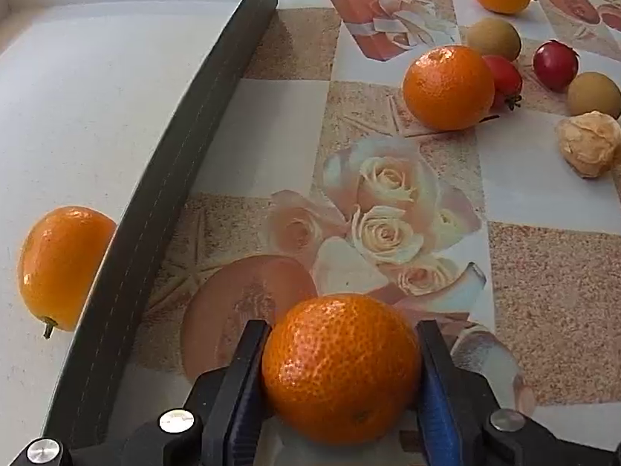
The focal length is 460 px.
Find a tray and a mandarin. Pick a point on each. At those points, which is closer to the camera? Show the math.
Tray: pixel (85, 80), depth ≈ 19.0 cm
Mandarin: pixel (341, 362), depth ≈ 9.0 cm
Comparison: 9.0 < 19.0
Closer to the camera: mandarin
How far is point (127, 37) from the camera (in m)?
0.210
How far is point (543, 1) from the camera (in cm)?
26.1
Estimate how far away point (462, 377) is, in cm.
9.3
